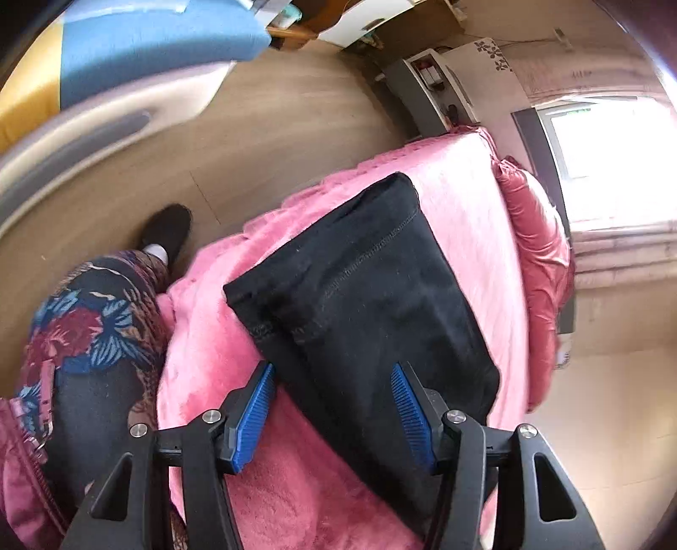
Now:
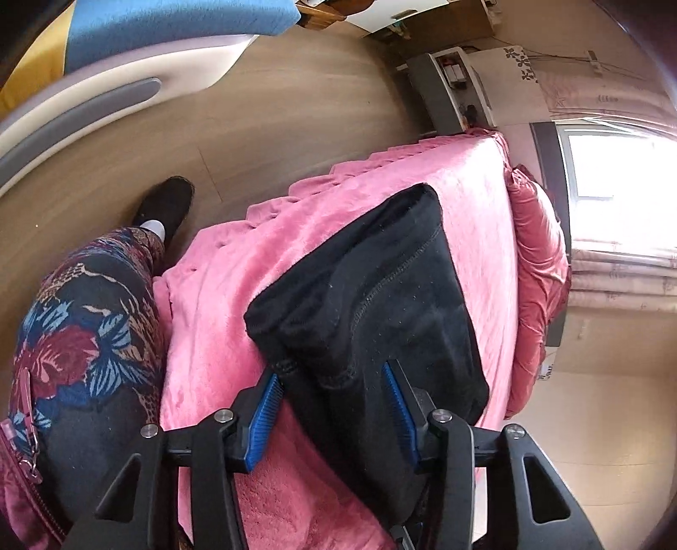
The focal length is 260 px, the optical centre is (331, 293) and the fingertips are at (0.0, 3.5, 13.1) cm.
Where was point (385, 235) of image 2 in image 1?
[358, 216]
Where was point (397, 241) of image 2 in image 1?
[370, 220]
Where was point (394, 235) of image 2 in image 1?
[367, 214]
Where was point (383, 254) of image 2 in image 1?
[357, 232]
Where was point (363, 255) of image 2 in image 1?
[337, 234]
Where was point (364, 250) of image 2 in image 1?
[339, 229]
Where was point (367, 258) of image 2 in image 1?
[342, 236]
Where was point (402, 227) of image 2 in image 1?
[374, 208]
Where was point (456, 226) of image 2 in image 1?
[442, 214]
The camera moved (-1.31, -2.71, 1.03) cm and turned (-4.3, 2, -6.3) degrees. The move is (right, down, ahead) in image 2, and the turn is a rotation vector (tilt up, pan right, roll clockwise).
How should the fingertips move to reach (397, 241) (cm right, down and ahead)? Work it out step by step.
Match in image 1: (370, 220)
Lens distortion: small
Corrected for the turn = (370, 220) rotated by (4.3, -2, 6.3) degrees = (371, 203)
Parallax in y = 203 - 241 = -38 px
Pixels from centre = 203 - 293 = -90 px
Depth = (focal length · move down - pixels from centre · move ahead) / parallax = (260 · (-2.71) - (-90) · 1.03) / (-38) = (-704.6 - (-92.7)) / (-38) = -611.9 / (-38) = 16.1 cm
Right of the camera = (x - centre x) · depth / focal length = (397 - 331) · 16.1 / 260 = 4.1 cm
Down from the camera = (y - centre y) · depth / focal length = (241 - 293) · 16.1 / 260 = -3.2 cm
From the fingertips = (right, down, depth) - fingertips = (4.1, -3.2, 16.1) - (0.0, 3.5, 13.1) = (4.1, -6.7, 3.0) cm
Between the fingers? no
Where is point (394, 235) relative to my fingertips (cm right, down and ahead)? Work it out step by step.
Match in image 1: (367, 214)
Lens distortion: small
Corrected for the turn = (367, 214) rotated by (4.3, -2, 6.3) degrees = (368, 197)
Parallax in y = 197 - 235 = -38 px
Pixels from centre = 197 - 293 = -96 px
Depth = (focal length · move down - pixels from centre · move ahead) / parallax = (260 · (-2.71) - (-96) · 1.03) / (-38) = (-704.6 - (-98.88)) / (-38) = -605.72 / (-38) = 15.9 cm
Right of the camera ≈ 4.0 cm
Down from the camera ≈ -3.7 cm
From the fingertips = (right, down, depth) - fingertips = (4.0, -3.7, 15.9) - (0.0, 3.5, 13.1) = (4.0, -7.2, 2.8) cm
Between the fingers? no
